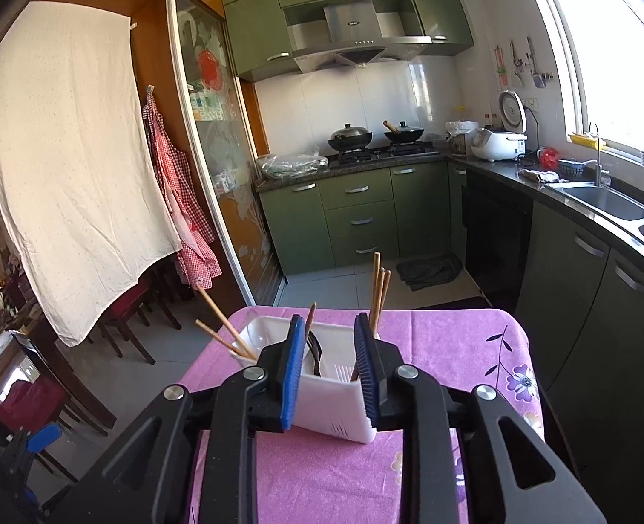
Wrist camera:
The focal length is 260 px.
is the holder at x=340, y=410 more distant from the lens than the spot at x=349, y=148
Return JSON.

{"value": false}

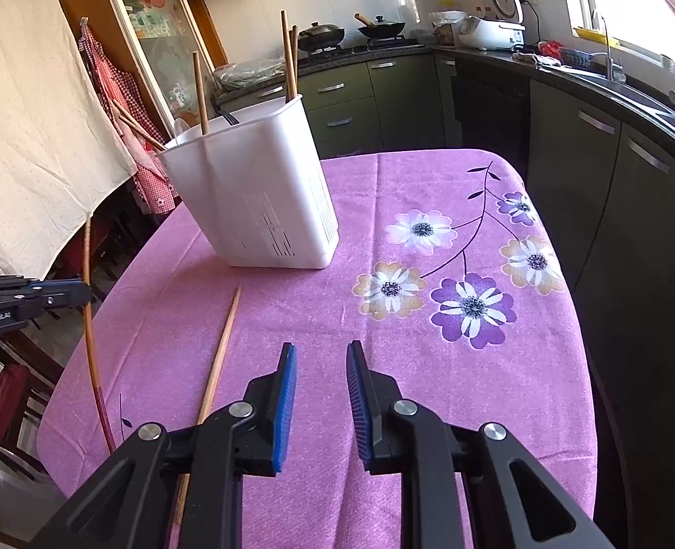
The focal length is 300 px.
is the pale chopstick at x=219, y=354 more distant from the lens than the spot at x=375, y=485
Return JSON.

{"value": true}

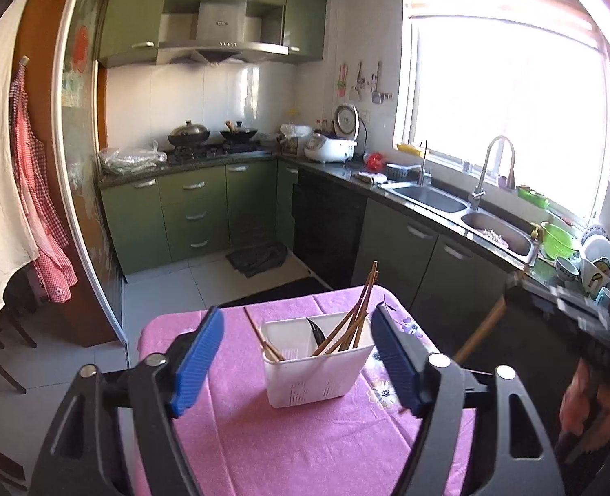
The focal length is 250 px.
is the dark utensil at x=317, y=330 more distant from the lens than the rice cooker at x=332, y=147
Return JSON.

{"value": false}

